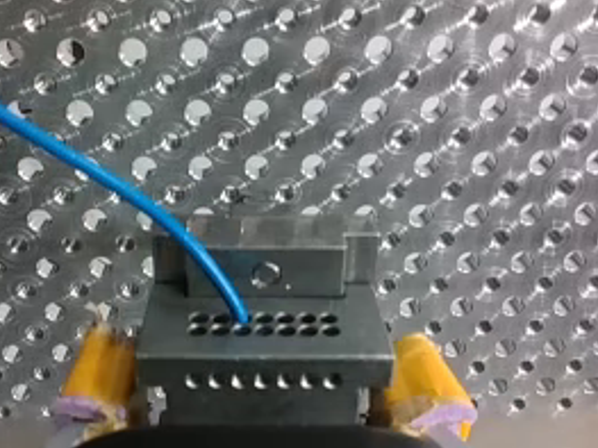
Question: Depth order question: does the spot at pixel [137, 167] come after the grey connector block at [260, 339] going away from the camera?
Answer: yes

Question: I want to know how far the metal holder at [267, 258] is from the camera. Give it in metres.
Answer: 0.120 metres

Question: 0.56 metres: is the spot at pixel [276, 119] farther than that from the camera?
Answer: no

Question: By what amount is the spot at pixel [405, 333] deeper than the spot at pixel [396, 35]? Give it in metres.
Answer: 0.050 metres

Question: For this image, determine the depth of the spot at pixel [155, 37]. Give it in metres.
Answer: 0.221 metres

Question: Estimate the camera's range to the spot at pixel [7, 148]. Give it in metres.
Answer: 0.232 metres

